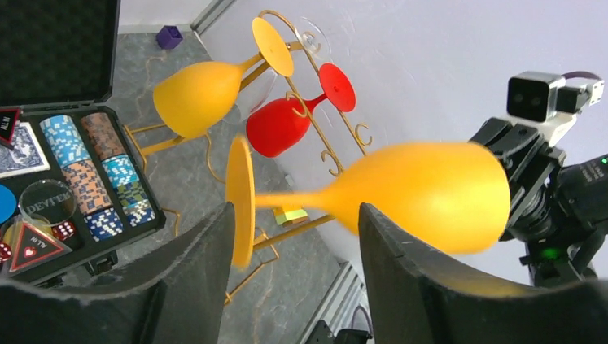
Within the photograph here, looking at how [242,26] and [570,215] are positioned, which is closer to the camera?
[570,215]

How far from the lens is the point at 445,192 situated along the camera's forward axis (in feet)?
0.71

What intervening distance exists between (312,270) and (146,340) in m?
0.80

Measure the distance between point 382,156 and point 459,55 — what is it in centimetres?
54.6

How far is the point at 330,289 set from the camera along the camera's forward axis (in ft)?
2.81

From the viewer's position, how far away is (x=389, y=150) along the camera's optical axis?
0.786ft

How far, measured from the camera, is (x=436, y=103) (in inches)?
28.36

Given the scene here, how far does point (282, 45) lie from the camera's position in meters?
0.43

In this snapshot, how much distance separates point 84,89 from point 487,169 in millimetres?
541

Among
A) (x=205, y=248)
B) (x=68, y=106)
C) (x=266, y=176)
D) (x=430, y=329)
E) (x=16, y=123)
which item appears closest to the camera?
(x=430, y=329)

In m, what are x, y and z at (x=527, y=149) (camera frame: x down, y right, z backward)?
(-0.020, 0.199, -0.310)

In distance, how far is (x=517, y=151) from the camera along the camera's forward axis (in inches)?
12.32

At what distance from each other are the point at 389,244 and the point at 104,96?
1.826ft

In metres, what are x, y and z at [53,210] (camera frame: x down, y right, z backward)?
(0.046, -0.305, -0.424)

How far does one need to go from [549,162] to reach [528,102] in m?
0.06

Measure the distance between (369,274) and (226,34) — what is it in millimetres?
870

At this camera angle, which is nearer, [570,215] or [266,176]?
[570,215]

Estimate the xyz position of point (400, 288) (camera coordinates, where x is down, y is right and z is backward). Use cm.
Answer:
(2.9, 2.4, -8.8)

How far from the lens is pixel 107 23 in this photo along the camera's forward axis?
19.30 inches

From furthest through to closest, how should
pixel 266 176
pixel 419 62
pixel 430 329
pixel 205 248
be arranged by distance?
1. pixel 266 176
2. pixel 419 62
3. pixel 205 248
4. pixel 430 329

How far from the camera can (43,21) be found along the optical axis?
1.411ft

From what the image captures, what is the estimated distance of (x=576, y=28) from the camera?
0.58m
